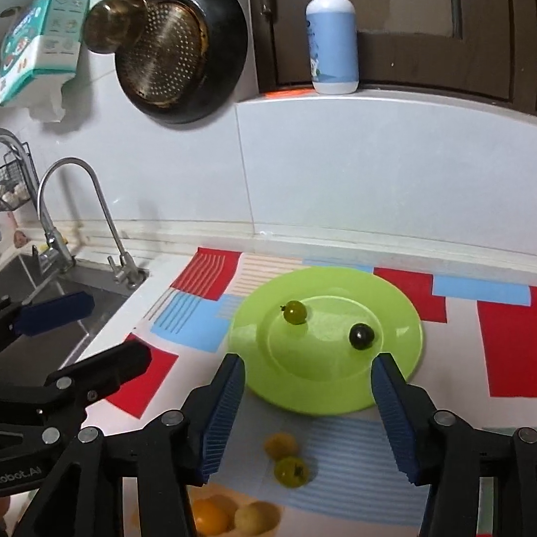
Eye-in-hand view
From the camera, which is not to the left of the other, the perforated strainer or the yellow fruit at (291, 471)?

the yellow fruit

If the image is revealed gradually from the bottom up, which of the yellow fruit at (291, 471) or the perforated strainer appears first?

the yellow fruit

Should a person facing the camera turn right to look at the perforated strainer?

yes

